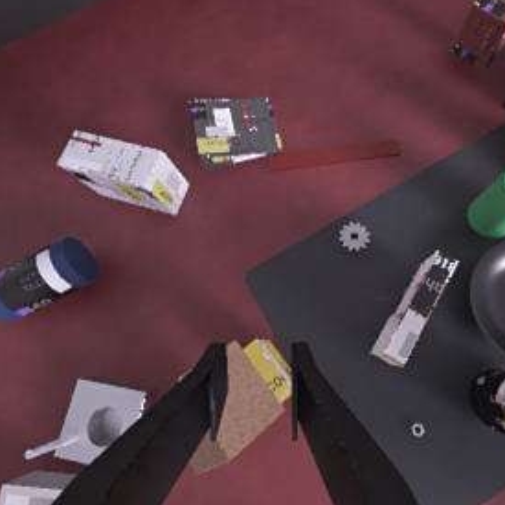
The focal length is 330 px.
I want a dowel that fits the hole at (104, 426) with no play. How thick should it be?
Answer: 3.4 cm
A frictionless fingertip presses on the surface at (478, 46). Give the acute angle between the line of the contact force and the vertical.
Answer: 90°
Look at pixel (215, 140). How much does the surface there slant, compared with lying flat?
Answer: 17°
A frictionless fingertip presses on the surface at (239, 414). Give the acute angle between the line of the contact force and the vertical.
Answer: 32°
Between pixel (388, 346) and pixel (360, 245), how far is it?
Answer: 12.1 cm
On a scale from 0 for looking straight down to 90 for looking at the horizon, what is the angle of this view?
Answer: 19°
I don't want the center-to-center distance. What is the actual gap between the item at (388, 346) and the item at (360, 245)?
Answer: 5.6 cm
